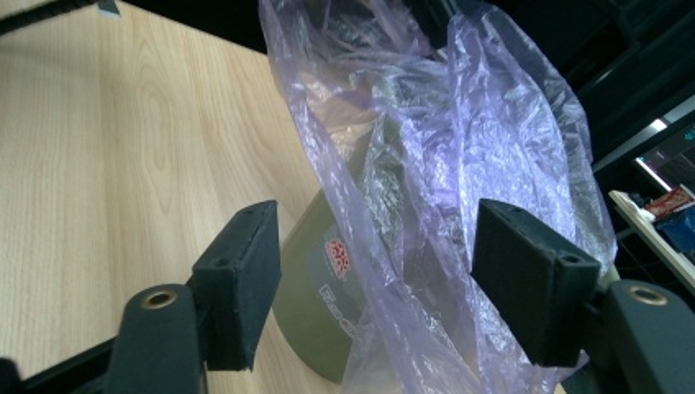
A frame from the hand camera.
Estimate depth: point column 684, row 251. ~126.9 cm.
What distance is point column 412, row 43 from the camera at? ~24.0 cm.
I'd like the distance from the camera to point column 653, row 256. ~162.0 cm.
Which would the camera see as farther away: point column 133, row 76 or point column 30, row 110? Point column 133, row 76.
